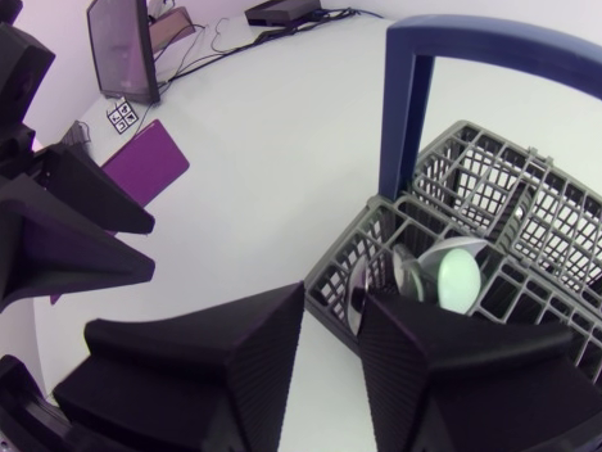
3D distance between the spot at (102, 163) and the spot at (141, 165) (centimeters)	17.9
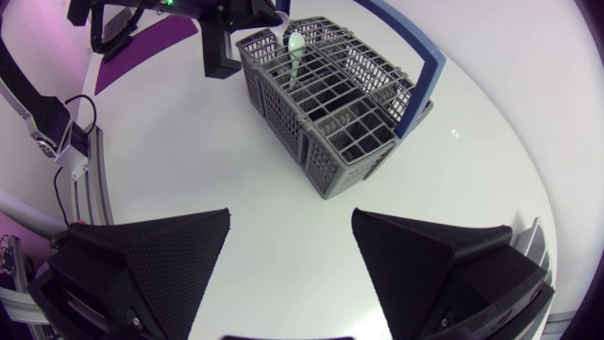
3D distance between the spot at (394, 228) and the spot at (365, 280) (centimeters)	22.0
